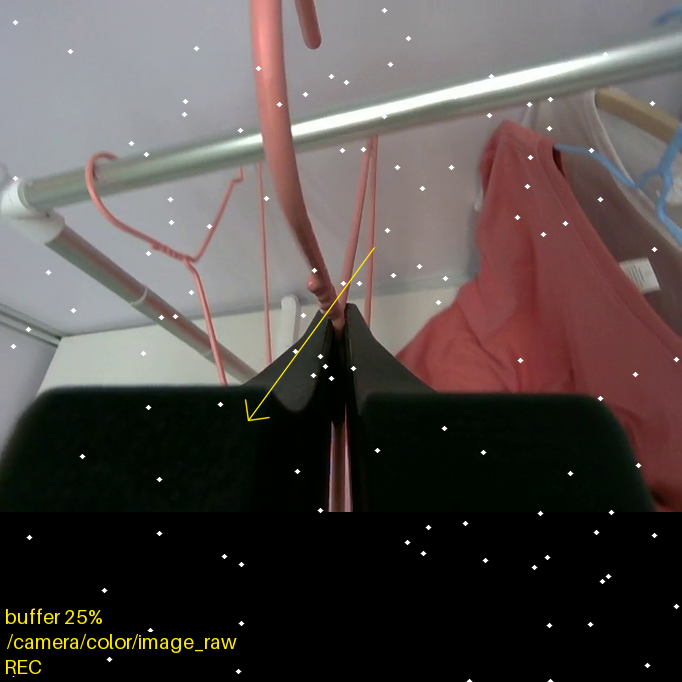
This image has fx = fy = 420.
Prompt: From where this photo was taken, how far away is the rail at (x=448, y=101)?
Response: ~185 mm

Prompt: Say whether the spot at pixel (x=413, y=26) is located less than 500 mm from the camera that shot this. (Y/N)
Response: Y

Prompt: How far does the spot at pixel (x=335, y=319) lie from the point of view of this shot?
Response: ~124 mm

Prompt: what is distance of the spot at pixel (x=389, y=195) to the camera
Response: ~551 mm

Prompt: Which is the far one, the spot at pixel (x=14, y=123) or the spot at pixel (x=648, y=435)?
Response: the spot at pixel (x=14, y=123)

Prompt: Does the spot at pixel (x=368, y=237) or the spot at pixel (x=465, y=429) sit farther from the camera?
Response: the spot at pixel (x=368, y=237)

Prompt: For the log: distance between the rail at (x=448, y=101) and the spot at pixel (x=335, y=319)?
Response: ~117 mm

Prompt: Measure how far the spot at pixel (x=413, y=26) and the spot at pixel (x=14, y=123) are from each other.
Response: ~446 mm

